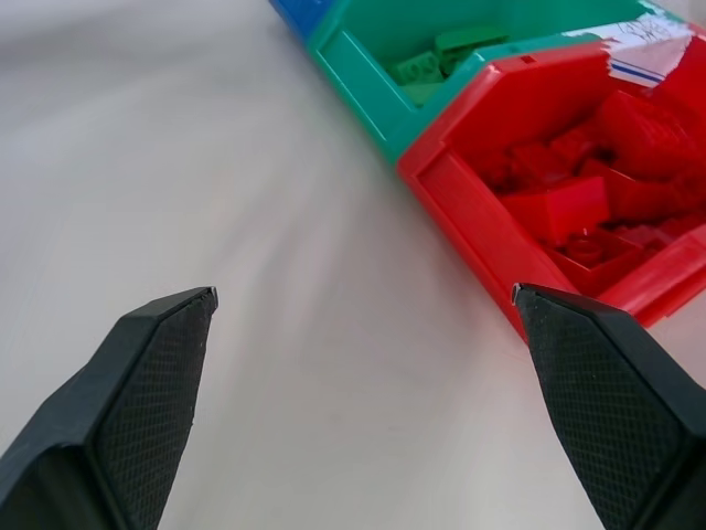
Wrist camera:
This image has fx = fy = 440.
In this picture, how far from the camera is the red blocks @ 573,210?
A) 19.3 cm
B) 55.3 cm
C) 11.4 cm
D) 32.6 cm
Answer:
A) 19.3 cm
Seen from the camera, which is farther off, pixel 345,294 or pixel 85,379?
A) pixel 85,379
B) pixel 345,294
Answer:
B) pixel 345,294
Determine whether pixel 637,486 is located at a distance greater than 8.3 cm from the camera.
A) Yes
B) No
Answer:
B) No
